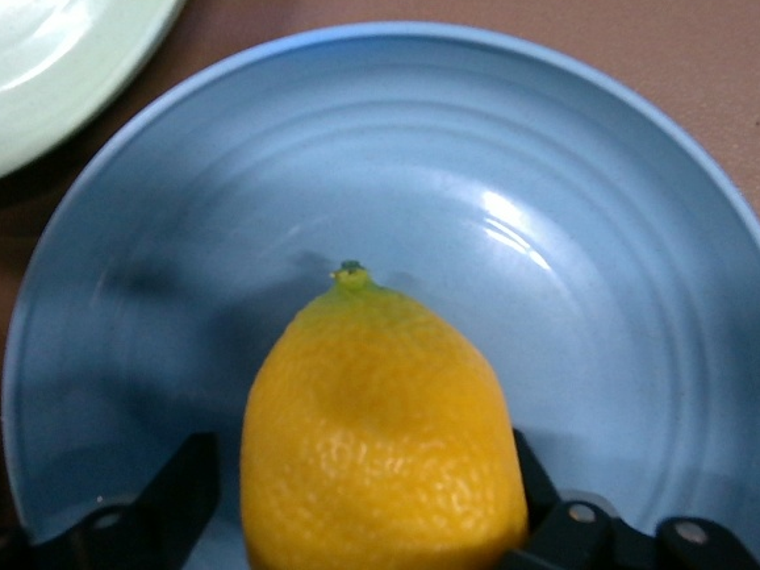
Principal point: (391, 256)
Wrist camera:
Quick one: the yellow-orange lemon relative to the gripper fingertips, in cm, axes x right, y down, z forward?
Answer:
(0.9, -3.7, -7.6)
